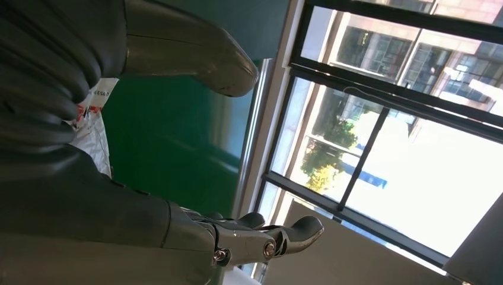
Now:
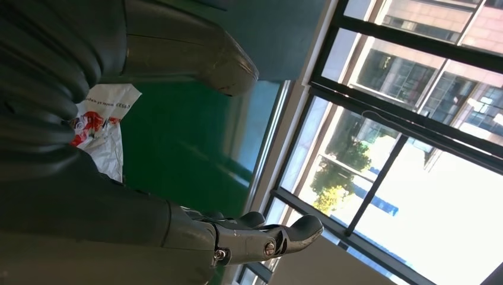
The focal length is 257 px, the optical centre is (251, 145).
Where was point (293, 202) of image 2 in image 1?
[286, 185]
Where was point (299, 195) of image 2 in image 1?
[290, 177]
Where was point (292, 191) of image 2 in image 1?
[283, 174]
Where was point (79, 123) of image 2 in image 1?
hidden
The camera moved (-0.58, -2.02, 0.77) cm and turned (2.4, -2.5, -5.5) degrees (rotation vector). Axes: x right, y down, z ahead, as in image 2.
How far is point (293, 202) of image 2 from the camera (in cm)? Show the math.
In image 1: (286, 185)
Lens distortion: small
Corrected for the turn = (286, 185) rotated by (-2.4, 2.5, 5.5) degrees = (293, 200)
Shift in y = 200 - 202 = -2 px, too small to triangulate
Depth by eye ≈ 255.8 cm
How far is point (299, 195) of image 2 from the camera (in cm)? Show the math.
In image 1: (290, 177)
Lens distortion: small
Corrected for the turn = (290, 177) rotated by (-2.4, 2.5, 5.5) degrees = (298, 192)
Shift in y = 192 - 195 = -3 px, too small to triangulate
Depth by eye ≈ 261.0 cm
